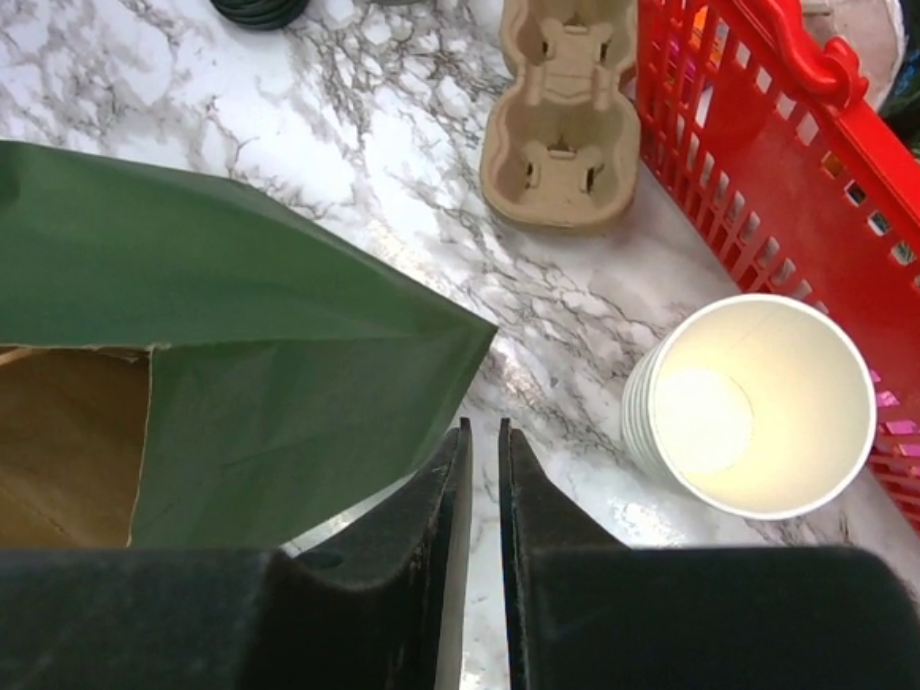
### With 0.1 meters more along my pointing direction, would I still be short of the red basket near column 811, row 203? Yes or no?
Yes.

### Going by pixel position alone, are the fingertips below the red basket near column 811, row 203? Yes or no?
Yes.

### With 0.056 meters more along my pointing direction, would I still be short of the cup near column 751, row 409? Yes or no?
Yes.

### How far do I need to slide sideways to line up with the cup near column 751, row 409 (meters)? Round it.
About 0.14 meters to the right, I think.

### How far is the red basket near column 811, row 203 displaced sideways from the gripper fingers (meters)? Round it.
Roughly 0.15 meters to the right for the red basket near column 811, row 203.

